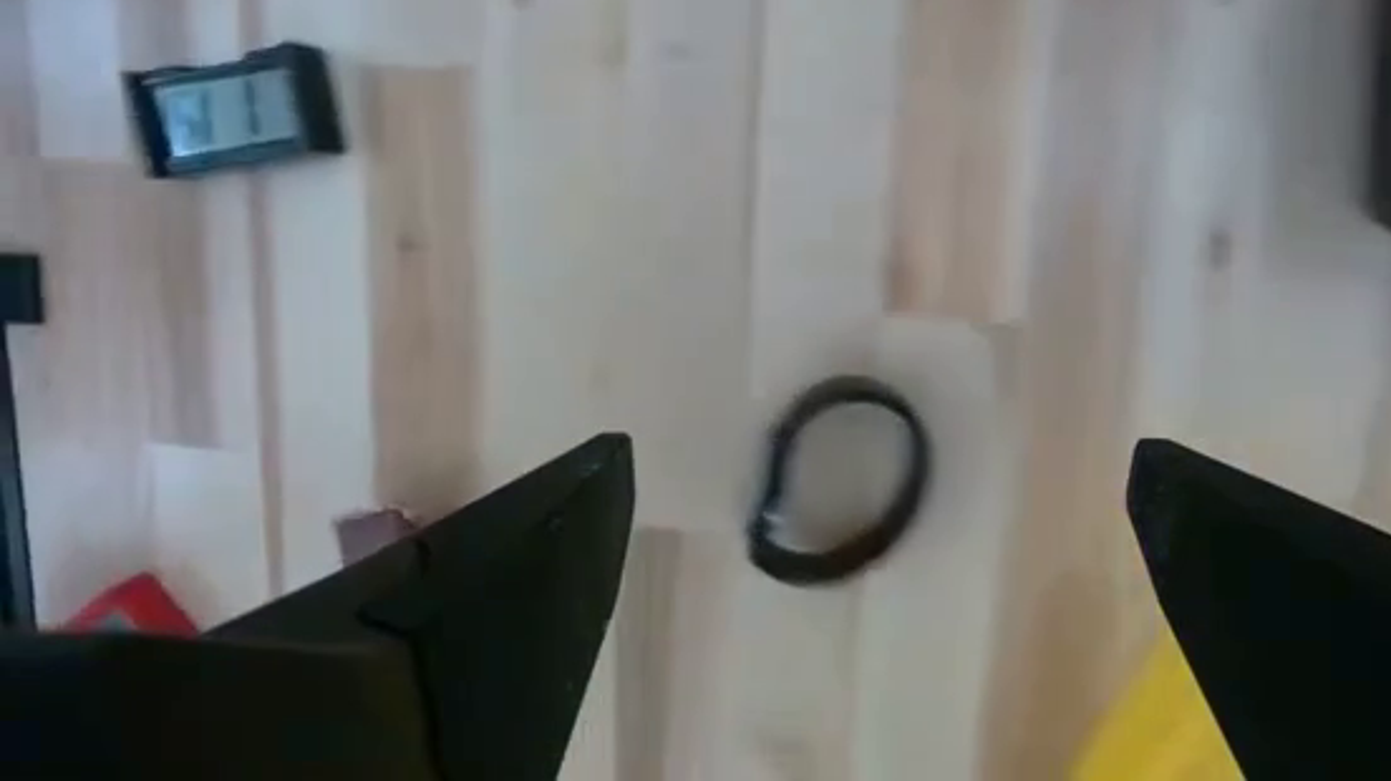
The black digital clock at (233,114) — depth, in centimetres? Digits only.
26.6
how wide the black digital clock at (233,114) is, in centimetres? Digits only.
3.3
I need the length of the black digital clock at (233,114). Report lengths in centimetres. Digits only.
6.6
